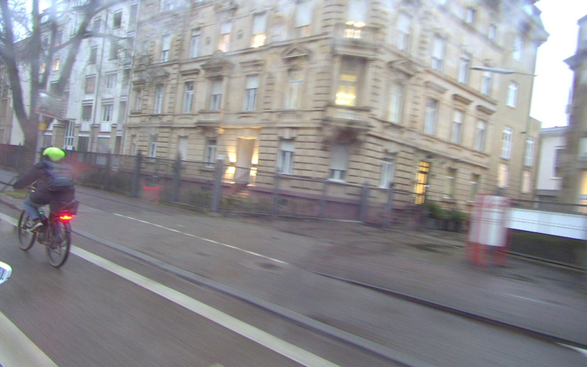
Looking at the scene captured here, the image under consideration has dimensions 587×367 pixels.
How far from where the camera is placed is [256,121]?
18.5 metres

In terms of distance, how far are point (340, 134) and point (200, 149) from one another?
1033 cm

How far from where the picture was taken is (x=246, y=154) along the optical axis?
66.4 ft

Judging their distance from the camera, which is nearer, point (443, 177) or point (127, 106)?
point (443, 177)

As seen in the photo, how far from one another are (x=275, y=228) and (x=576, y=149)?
40.9ft

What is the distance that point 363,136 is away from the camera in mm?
15083

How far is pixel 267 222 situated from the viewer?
11.4 m

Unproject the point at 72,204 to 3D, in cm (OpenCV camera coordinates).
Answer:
(-328, 18, 444)

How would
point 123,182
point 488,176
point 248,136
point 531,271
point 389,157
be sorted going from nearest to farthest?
point 531,271
point 123,182
point 389,157
point 248,136
point 488,176

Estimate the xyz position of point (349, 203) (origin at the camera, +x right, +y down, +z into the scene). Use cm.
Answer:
(288, 61, 1590)

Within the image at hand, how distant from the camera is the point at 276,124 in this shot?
17284 mm

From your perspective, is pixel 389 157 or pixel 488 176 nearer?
pixel 389 157

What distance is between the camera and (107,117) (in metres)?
28.1

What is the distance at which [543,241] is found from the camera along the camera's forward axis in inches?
370

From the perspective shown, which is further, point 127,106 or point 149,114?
point 127,106

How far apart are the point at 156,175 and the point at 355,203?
9.83 metres

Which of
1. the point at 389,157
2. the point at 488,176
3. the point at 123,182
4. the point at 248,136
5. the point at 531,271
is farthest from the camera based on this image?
the point at 488,176

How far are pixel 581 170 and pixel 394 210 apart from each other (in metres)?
7.19

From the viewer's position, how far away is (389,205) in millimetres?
14348

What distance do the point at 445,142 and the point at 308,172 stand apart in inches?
396

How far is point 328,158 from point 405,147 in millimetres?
4907

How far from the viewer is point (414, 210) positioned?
17.4 meters

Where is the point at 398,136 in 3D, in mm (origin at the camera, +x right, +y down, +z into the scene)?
(5887, -3015, 17205)
